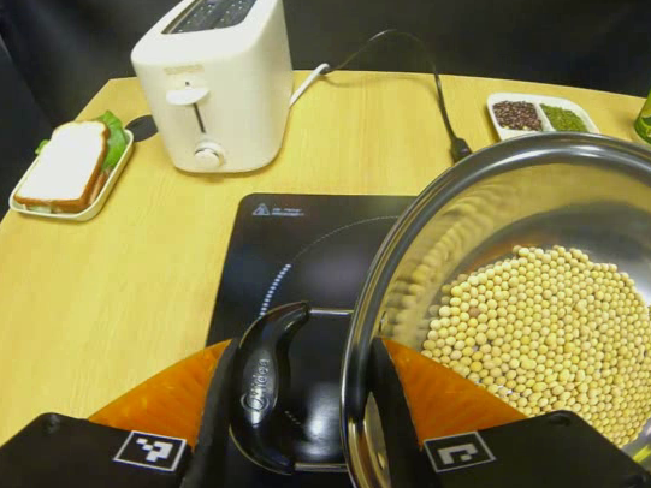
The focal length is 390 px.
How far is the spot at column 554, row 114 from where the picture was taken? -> 41.5 centimetres
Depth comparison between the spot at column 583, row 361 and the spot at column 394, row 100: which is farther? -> the spot at column 394, row 100
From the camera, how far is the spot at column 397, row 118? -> 43.8 centimetres
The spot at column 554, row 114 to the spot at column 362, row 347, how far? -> 46.2 centimetres
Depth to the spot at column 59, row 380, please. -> 24.8 centimetres
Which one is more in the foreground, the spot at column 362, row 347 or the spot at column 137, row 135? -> the spot at column 362, row 347
